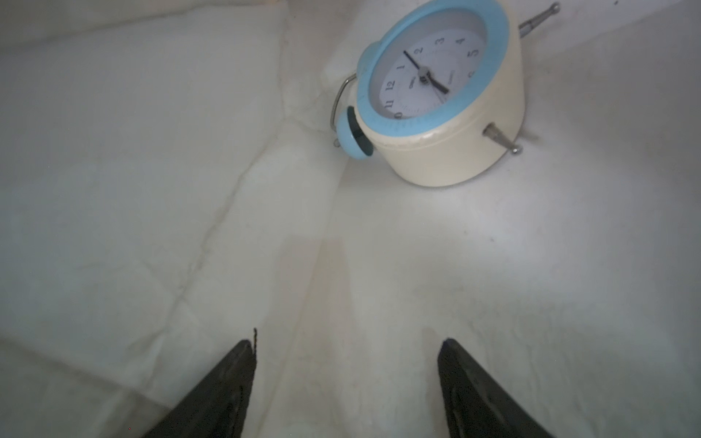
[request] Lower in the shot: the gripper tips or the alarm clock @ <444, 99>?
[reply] The gripper tips.
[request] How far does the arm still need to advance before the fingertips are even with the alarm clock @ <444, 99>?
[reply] 2.8in.
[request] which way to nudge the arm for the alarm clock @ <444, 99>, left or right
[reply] Right.
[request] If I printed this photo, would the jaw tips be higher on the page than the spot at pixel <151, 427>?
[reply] Yes.
